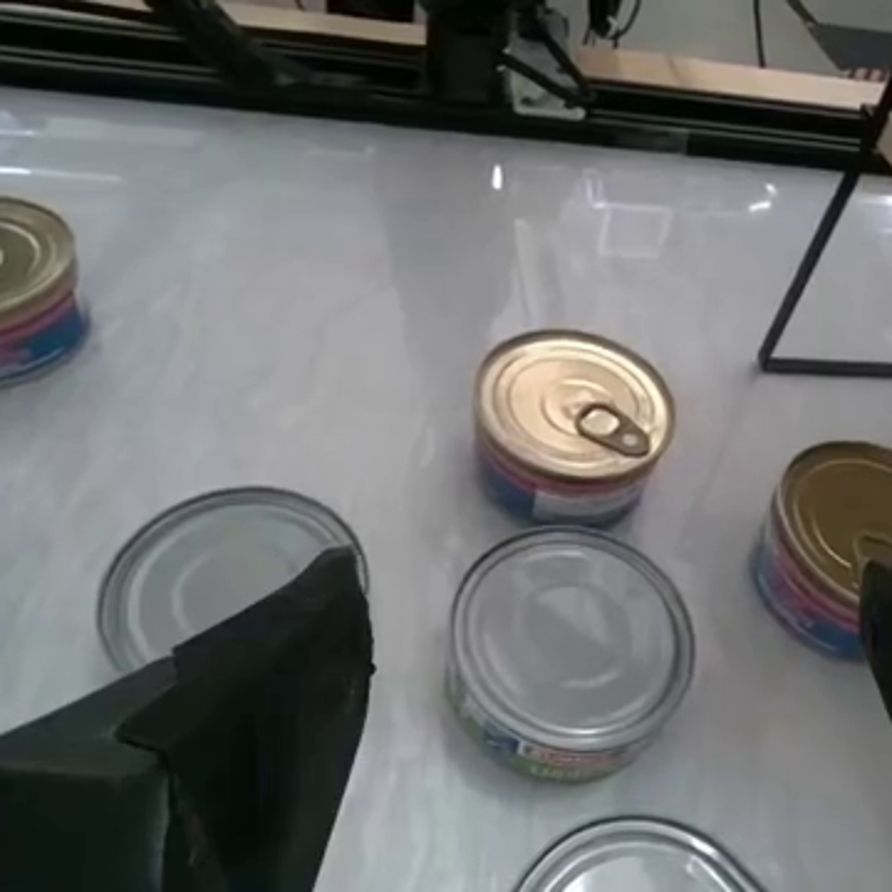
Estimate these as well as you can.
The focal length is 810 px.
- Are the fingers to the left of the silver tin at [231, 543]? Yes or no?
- No.
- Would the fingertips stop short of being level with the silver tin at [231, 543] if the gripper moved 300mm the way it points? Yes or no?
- No.
